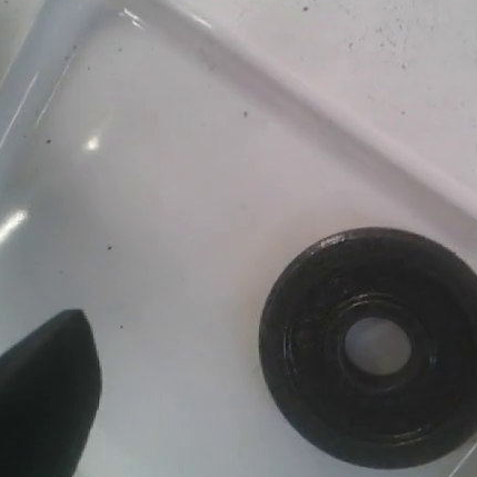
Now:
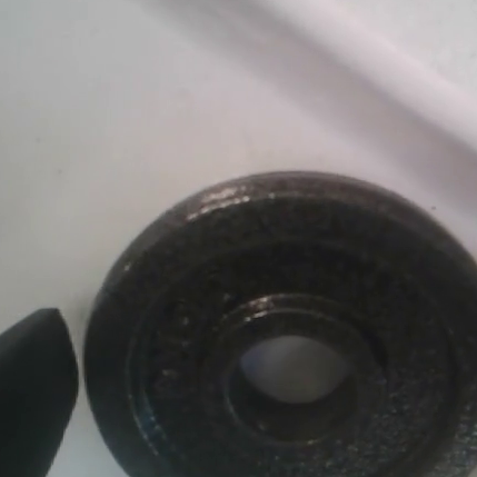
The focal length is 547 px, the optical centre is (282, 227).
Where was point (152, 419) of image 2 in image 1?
[291, 374]
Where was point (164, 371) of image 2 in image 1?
[300, 346]
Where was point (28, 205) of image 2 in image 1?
[235, 259]
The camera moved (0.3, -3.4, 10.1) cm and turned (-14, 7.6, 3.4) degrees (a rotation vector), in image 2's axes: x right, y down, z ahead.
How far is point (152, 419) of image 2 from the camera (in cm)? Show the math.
Match in image 1: (291, 374)
Lens distortion: small
Corrected for the turn = (291, 374) rotated by (14, -7.6, -3.4) degrees = (223, 239)
Parallax in y = 239 − 419 = -180 px
Pixels from centre = 239 − 227 = 12 px
Depth = (focal length × move down − pixels from centre × move ahead) / parallax = (547 × (-3.4) − 12 × 10.1) / (-180) = (-1859.8 − 121.2) / (-180) = -1981 / (-180) = 11.0 cm
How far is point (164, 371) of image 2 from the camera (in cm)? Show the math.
Match in image 1: (300, 346)
Lens distortion: small
Corrected for the turn = (300, 346) rotated by (14, -7.6, -3.4) degrees = (230, 211)
Parallax in y = 211 − 371 = -160 px
Pixels from centre = 211 − 227 = -16 px
Depth = (focal length × move down − pixels from centre × move ahead) / parallax = (547 × (-3.4) − (-16) × 10.1) / (-160) = (-1859.8 − (-161.6)) / (-160) = -1698.2 / (-160) = 10.6 cm
